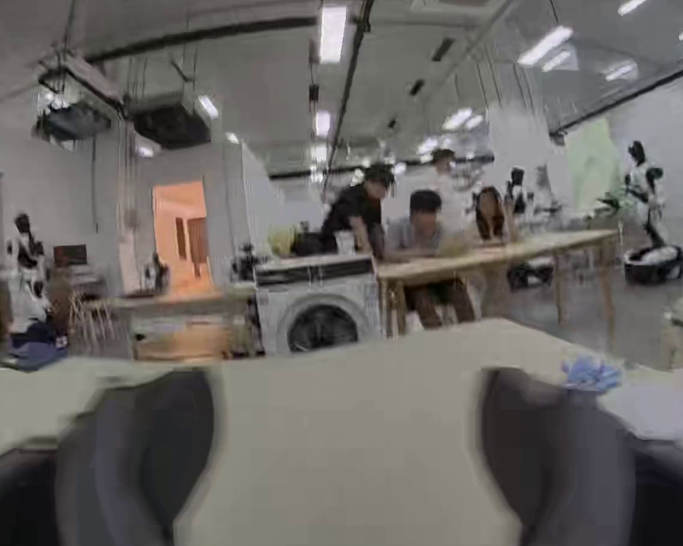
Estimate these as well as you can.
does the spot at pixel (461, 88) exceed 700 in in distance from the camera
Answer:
No.
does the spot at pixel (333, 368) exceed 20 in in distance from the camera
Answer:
Yes.
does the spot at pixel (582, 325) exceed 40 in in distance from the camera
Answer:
Yes.
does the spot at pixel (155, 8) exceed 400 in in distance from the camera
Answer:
No.
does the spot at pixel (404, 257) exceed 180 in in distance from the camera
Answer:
No.
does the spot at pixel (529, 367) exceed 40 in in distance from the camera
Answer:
No.
